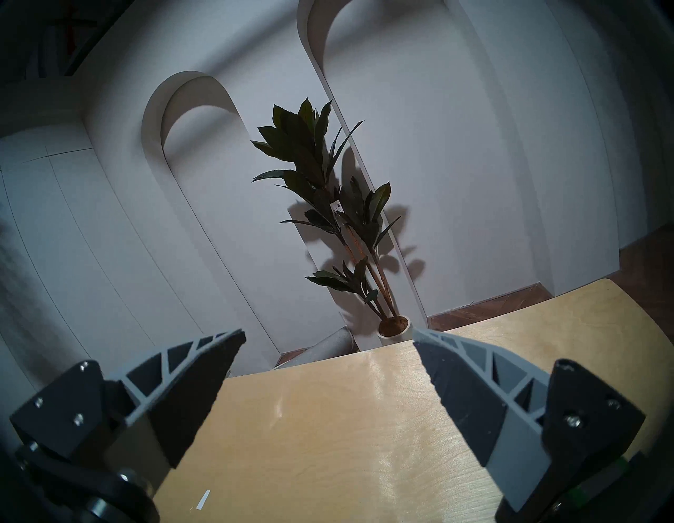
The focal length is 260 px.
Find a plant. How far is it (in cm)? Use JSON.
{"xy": [296, 139], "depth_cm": 106.7}
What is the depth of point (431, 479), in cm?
29.4
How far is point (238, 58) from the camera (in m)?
1.247
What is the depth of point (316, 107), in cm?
127.2
